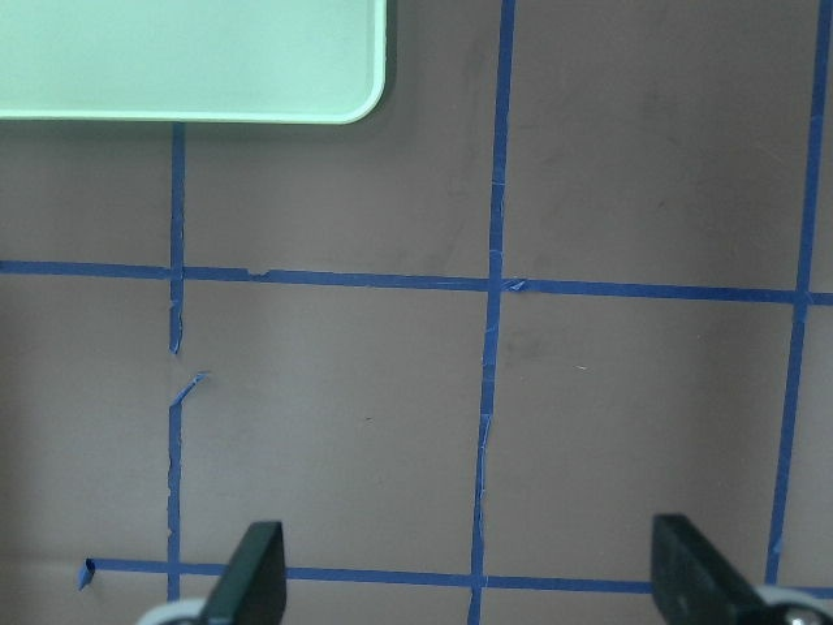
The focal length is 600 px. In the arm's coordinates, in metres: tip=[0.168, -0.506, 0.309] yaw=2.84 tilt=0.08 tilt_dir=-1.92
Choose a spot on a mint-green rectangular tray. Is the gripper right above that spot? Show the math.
Mint-green rectangular tray: at (182, 59)
Spot straight below the gripper: (437, 379)
Gap right in the picture ≈ -0.183 m
Gap up in the picture ≈ 0.244 m
Picture right, in the arm's axes = (cos(yaw), sin(yaw)) = (cos(2.84), sin(2.84)) = (-0.955, 0.297)
Picture up, in the arm's axes = (-sin(yaw), cos(yaw)) = (-0.297, -0.955)
Move = gap right × picture right + gap up × picture up = -0.183 × (-0.955, 0.297) + 0.244 × (-0.297, -0.955) = (0.102, -0.287) m
New position = tip + move = (0.168, -0.506) + (0.102, -0.287) = (0.270, -0.793) m
Distance to move = √(0.102² + (-0.287)²) = 0.305 m
Lined up (within 0.02 m)? 0.305 ≥ 0.02, so no
